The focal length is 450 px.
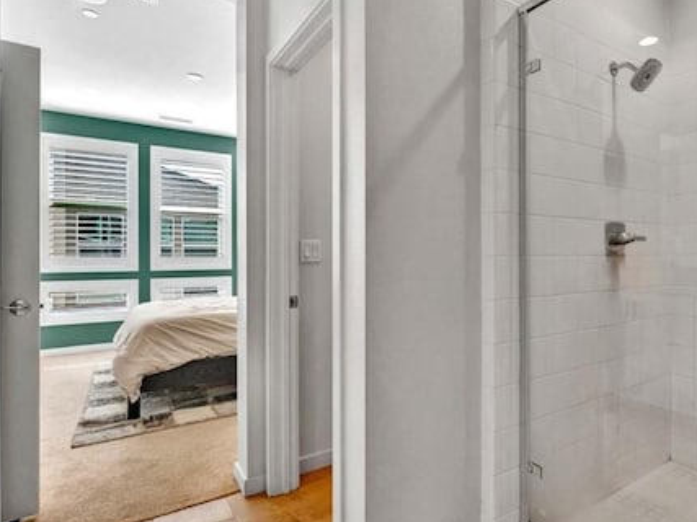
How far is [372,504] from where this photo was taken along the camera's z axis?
1371 millimetres

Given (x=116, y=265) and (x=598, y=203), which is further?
(x=116, y=265)

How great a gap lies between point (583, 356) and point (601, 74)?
1.02 m

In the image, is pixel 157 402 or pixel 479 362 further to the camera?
pixel 157 402

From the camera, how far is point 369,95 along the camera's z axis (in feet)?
4.39

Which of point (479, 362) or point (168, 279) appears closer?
point (479, 362)

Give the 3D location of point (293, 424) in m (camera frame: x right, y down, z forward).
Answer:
(-0.24, 0.77, 2.20)

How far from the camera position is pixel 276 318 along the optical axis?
7.05ft

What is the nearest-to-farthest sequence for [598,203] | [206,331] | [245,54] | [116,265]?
[598,203] → [245,54] → [206,331] → [116,265]

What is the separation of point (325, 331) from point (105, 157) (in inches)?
178

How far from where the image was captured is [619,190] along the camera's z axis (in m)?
1.45

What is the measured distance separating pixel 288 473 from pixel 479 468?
3.34ft

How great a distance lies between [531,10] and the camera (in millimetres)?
1460

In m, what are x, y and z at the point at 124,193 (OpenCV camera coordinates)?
(-2.59, -0.83, 5.72)

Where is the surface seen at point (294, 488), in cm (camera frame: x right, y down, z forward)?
(-23, 108, 224)

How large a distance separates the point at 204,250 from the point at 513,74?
534 cm

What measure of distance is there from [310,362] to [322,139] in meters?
1.15

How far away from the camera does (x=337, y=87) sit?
1.47 metres

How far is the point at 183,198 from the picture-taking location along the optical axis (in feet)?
19.9

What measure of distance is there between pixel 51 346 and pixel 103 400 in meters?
2.24

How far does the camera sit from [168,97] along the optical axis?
478cm

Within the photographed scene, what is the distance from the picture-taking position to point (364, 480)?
136 centimetres

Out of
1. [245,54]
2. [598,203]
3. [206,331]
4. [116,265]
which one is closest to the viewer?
[598,203]
